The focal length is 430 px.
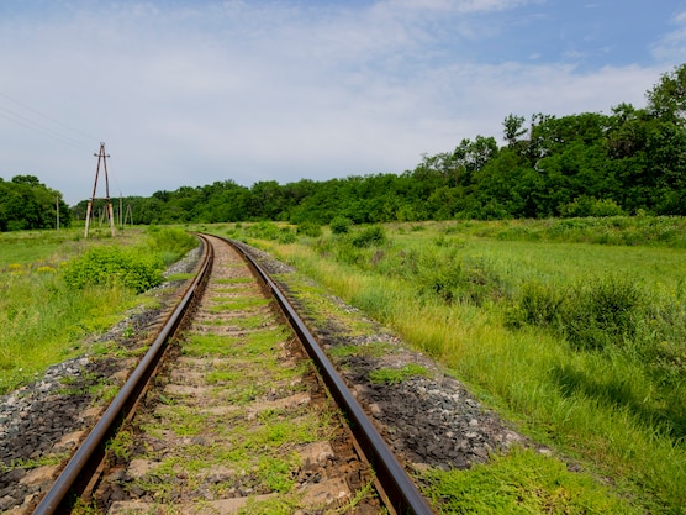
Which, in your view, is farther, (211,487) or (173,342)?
(173,342)

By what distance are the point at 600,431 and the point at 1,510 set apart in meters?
4.37

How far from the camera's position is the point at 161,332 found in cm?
594

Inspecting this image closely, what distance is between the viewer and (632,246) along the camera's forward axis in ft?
81.8

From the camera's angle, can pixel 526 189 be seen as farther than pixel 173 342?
Yes

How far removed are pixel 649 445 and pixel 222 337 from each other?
5.14 m

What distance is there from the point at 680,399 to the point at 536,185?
5862cm

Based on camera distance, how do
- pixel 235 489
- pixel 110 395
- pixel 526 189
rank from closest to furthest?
pixel 235 489
pixel 110 395
pixel 526 189

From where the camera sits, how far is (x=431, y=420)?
12.3 ft

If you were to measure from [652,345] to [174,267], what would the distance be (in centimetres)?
1503

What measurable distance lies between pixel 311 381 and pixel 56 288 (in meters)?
8.76

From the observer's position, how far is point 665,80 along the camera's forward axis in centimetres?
6099

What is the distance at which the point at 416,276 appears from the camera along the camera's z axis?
476 inches

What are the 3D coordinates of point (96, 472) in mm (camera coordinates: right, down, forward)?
(-1625, 1418, 2836)

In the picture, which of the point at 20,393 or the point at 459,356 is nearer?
the point at 20,393

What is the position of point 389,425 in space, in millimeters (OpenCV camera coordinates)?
(397, 1437, 3646)

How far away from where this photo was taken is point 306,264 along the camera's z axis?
15610 millimetres

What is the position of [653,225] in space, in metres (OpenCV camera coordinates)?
(19.35, -2.00, 26.37)

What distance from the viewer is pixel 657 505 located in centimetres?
272

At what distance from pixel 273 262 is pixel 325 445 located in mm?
14294

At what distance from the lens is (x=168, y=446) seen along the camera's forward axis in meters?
3.32

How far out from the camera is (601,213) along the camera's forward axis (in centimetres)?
4571

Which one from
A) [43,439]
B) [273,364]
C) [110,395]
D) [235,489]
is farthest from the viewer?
[273,364]
